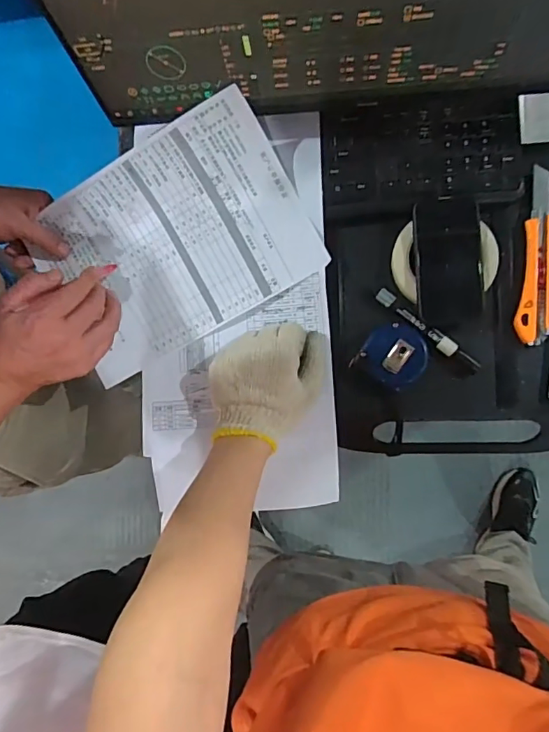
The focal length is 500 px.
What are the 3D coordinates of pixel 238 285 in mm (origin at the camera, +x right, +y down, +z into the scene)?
(-40, -91, 559)

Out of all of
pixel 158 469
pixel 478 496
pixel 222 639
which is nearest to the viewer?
pixel 222 639

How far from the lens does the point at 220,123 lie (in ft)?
1.662

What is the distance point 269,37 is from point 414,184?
205mm

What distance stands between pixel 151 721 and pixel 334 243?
18.06 inches

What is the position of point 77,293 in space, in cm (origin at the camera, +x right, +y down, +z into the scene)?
(-19.2, -7.1, 48.6)

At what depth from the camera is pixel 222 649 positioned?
1.067 ft

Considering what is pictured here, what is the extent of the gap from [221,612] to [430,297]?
0.368 meters

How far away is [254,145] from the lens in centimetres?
52.1

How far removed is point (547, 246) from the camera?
0.518 meters

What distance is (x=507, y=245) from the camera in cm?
52.7

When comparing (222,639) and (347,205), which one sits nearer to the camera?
(222,639)

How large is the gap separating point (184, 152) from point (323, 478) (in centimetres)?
38.0

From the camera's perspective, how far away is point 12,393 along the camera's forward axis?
492 millimetres

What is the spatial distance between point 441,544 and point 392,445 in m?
0.930

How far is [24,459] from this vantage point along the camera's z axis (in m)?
0.610

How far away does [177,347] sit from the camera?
1.867ft

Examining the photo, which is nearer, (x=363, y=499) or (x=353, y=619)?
(x=353, y=619)

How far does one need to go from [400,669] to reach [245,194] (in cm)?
46.9

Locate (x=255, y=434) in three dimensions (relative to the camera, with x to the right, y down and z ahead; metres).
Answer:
(-0.019, 0.068, 0.497)

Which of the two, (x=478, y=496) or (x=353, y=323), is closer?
(x=353, y=323)

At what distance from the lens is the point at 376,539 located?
1366mm

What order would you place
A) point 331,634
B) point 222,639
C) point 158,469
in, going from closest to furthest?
1. point 222,639
2. point 331,634
3. point 158,469
